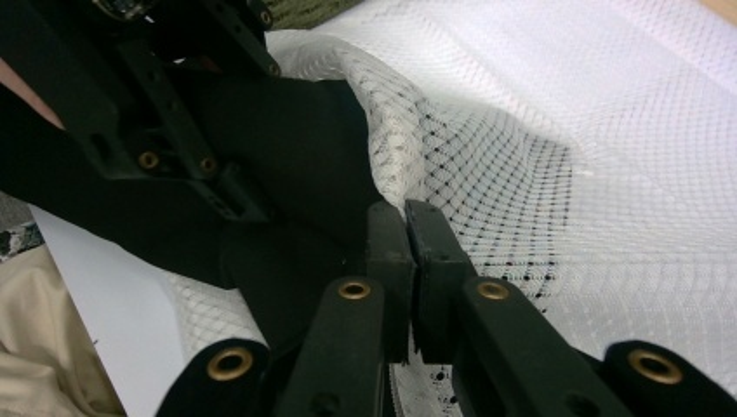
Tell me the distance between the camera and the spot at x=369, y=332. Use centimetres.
~6.1 cm

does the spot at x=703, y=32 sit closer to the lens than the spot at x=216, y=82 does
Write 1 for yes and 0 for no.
0

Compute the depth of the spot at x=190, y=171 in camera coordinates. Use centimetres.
~14.5 cm

